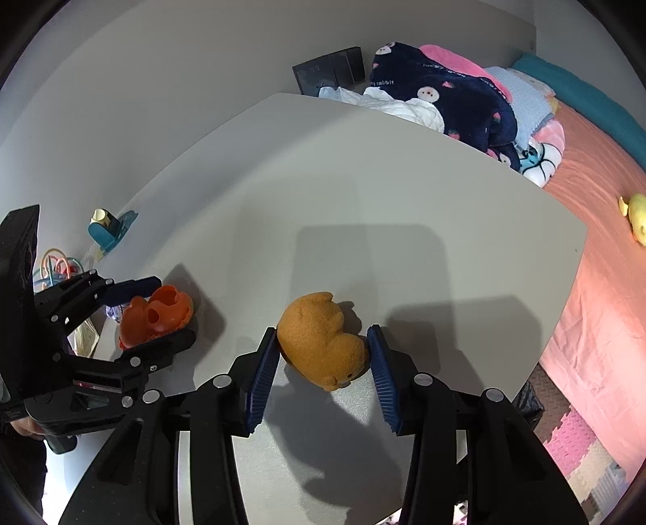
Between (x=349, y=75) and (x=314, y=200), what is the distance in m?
0.423

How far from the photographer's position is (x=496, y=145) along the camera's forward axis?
299mm

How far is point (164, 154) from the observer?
0.315 metres

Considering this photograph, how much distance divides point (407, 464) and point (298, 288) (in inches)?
4.73

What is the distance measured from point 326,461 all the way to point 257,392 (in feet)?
0.215

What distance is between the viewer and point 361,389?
4.54 inches

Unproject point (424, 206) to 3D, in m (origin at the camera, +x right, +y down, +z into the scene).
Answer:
(0.071, -0.045, 0.160)

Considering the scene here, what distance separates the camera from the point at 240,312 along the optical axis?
155mm

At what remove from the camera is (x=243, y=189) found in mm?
222

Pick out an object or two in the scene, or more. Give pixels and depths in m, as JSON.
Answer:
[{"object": "orange toy", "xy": [156, 315], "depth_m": 0.143}]

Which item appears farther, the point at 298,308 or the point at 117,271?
the point at 117,271

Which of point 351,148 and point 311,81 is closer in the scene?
point 351,148

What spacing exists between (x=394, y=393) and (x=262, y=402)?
4.7 cm

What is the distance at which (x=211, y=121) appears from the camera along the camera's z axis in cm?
33.1

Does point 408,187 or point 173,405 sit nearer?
point 173,405

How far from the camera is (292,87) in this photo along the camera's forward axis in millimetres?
372

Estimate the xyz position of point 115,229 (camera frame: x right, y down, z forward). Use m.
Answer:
(-0.311, -0.063, 0.270)

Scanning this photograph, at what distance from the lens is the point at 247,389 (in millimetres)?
71
